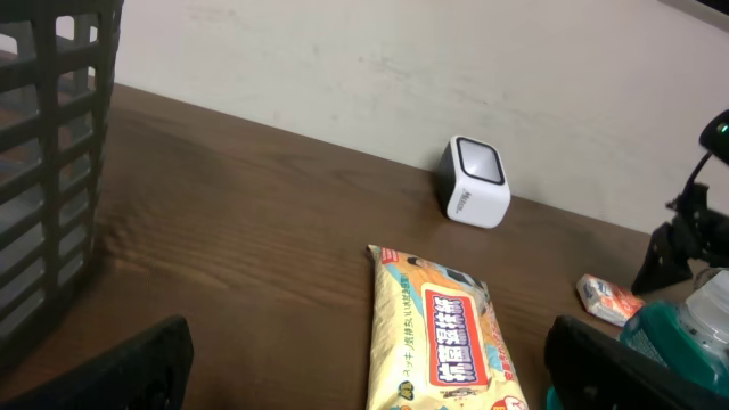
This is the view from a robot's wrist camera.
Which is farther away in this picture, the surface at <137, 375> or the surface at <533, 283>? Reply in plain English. That's the surface at <533, 283>.
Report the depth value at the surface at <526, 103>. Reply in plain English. 59.1 cm.
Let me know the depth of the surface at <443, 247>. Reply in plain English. 45.6 cm.
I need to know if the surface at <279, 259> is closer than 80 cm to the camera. yes
